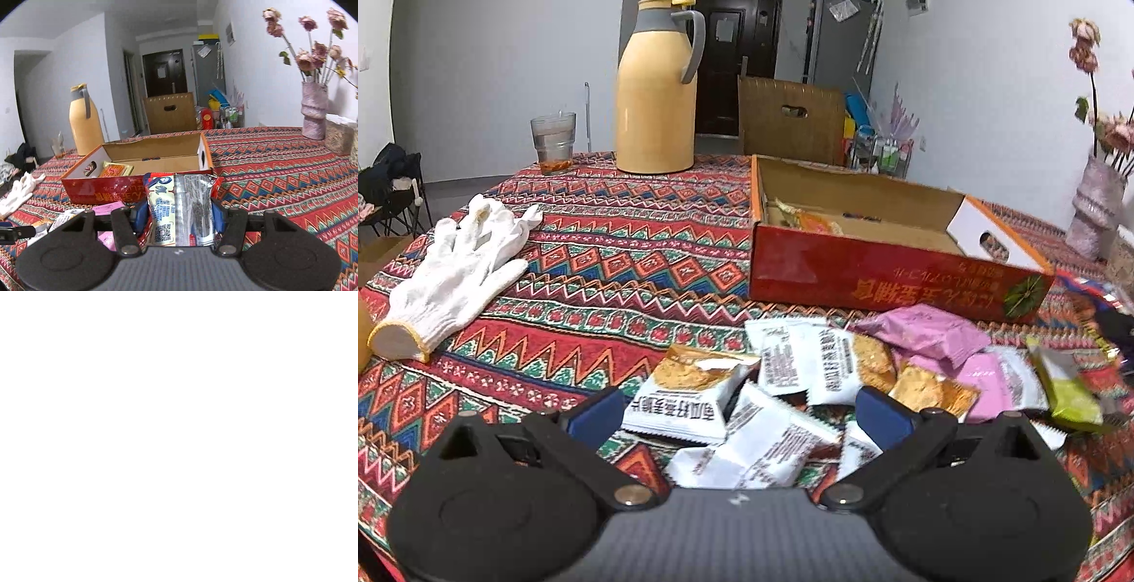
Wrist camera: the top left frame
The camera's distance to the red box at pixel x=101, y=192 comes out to 30.4 centimeters.
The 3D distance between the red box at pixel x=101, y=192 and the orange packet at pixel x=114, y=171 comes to 12.6 centimeters.
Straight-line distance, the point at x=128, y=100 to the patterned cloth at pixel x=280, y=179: 351.0 centimeters.
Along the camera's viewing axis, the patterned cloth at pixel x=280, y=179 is 32.9 centimeters out.
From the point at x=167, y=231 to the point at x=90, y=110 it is 64.5 centimeters.
